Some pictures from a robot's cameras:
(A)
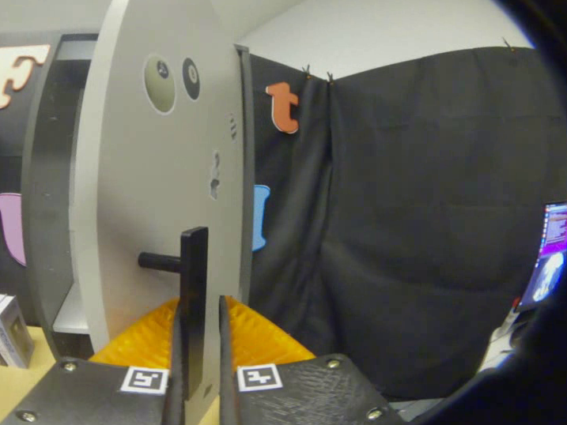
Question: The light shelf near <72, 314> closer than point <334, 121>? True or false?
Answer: True.

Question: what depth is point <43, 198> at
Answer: About 0.300 m.

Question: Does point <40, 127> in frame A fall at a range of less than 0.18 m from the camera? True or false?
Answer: False.

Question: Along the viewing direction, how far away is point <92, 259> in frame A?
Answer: It's roughly 0.091 m from the lens.

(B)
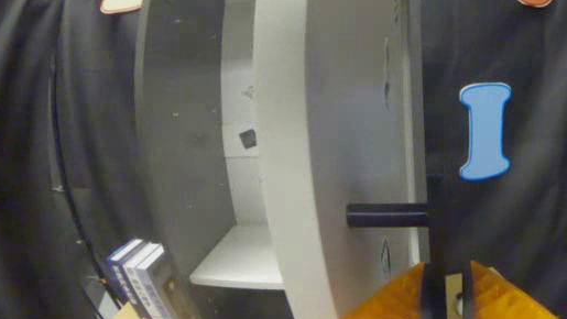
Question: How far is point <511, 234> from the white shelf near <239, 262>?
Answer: My estimate is 0.926 m.

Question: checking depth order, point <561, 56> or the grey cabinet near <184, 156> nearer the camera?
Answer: The closer one is the grey cabinet near <184, 156>.

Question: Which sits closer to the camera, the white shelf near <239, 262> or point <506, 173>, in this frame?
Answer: The white shelf near <239, 262> sits closer.

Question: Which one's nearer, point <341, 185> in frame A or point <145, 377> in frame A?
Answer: Point <145, 377> in frame A is closer to the camera.

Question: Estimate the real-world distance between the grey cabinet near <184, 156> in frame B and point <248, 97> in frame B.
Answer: About 0.212 m apart.

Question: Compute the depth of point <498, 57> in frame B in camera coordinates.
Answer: 0.874 m, roughly.

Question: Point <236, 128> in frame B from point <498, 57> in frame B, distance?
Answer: Close to 0.776 m.

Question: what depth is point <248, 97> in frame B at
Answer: 0.727 m, roughly.

